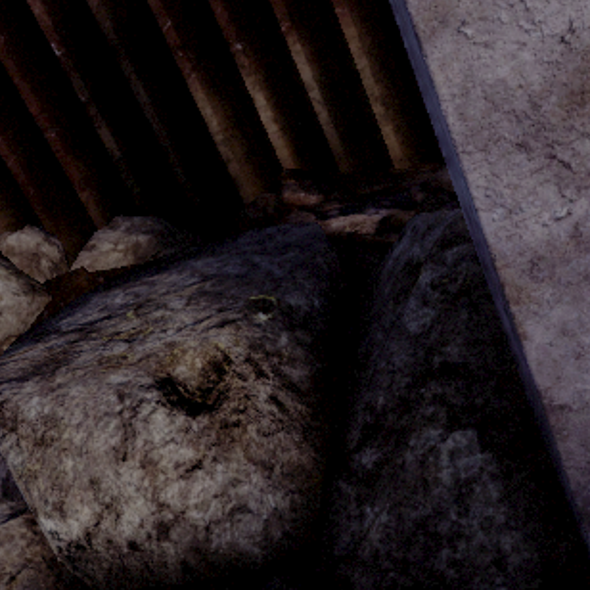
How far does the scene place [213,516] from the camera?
2.43 meters

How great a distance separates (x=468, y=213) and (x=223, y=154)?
469cm

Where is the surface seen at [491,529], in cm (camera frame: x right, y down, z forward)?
(74, 88, 221)

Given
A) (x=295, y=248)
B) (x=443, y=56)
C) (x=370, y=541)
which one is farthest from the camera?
(x=295, y=248)

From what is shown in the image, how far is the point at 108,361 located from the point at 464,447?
5.20 feet

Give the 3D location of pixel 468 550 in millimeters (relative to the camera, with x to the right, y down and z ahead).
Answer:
(651, 954, 2208)

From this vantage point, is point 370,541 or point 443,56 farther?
point 370,541

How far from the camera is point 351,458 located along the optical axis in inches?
102

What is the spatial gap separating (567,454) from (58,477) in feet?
6.36

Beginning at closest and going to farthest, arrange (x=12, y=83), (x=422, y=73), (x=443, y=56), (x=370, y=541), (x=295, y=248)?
(x=443, y=56)
(x=422, y=73)
(x=370, y=541)
(x=295, y=248)
(x=12, y=83)

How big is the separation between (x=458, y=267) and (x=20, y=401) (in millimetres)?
1902

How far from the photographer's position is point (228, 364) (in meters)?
2.80

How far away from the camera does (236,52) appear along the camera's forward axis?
5.66 meters

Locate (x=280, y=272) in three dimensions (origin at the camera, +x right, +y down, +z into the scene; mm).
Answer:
(-68, -124, 3618)

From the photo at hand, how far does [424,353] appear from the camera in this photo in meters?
2.52

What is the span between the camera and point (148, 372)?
104 inches

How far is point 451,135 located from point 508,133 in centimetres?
12

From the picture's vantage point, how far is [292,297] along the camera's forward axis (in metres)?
3.32

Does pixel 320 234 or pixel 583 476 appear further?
pixel 320 234

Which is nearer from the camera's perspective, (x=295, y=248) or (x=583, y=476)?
(x=583, y=476)

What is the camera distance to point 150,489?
2.42 metres

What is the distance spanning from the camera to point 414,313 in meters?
2.65

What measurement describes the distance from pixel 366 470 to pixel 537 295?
1.40 m
